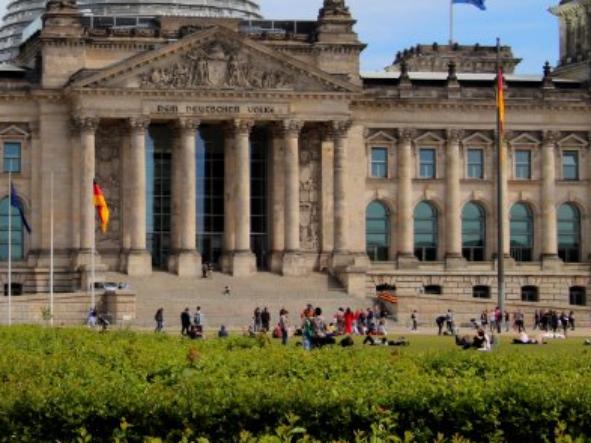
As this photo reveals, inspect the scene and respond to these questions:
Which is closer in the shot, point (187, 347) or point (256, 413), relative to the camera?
point (256, 413)

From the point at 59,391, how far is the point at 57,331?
21157mm

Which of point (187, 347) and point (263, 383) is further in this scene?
point (187, 347)

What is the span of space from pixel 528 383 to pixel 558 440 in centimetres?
799

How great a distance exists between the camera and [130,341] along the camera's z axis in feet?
110

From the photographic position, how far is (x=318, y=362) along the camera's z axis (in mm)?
27177

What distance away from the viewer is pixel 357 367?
25665 millimetres

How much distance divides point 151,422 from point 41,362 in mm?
5906

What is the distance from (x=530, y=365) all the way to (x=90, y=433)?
9.55 metres

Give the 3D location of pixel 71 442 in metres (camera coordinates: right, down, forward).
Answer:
(-3.03, 3.00, 21.29)

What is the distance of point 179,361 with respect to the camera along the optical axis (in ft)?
84.6

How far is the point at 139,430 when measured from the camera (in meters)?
21.3

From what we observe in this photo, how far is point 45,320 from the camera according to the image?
255 feet

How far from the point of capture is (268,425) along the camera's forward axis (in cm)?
2156

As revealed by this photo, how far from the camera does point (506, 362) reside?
28410 mm

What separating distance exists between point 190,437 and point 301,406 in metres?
1.68

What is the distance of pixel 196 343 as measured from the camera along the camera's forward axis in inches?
1398

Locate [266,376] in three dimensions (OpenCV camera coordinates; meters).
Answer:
(-0.44, 2.36, 24.21)

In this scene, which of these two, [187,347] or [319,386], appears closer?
[319,386]

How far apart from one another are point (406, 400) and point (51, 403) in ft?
16.3

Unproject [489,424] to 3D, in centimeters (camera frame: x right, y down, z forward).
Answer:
(272, 287, 2287)
